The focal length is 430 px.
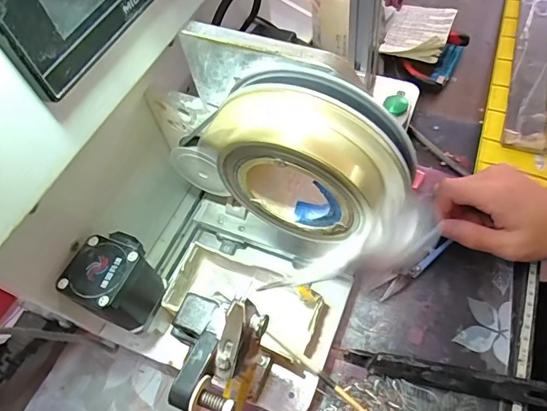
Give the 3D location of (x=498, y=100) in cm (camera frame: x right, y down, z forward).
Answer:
(24.2, -11.3, 43.8)

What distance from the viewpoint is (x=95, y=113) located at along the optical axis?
0.735 ft

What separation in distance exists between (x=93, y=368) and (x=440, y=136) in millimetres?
387

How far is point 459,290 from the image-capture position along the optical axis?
1.166ft

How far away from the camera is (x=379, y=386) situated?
324 mm

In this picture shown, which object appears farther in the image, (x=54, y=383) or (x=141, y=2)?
(x=54, y=383)

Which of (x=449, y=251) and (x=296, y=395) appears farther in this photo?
(x=449, y=251)

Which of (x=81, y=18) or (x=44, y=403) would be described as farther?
(x=44, y=403)

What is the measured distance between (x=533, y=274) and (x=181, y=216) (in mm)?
312

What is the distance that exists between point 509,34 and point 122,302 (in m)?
0.509

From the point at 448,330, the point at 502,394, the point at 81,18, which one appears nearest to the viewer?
the point at 81,18

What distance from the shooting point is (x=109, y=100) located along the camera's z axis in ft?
0.758

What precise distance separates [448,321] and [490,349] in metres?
0.036

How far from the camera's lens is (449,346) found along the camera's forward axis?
0.334 metres

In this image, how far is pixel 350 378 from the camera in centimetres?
33.1

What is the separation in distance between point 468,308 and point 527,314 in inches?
1.89

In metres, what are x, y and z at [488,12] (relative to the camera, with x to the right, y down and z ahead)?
(0.276, -0.248, 0.521)

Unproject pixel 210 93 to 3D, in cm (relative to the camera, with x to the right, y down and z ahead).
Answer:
(-3.9, -7.1, 27.0)

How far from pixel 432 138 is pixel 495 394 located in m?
0.244

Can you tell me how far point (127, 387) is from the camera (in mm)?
350

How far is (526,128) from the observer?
407 mm

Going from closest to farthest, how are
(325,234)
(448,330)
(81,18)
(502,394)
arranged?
(81,18) → (325,234) → (502,394) → (448,330)

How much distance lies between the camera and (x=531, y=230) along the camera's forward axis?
0.325 meters
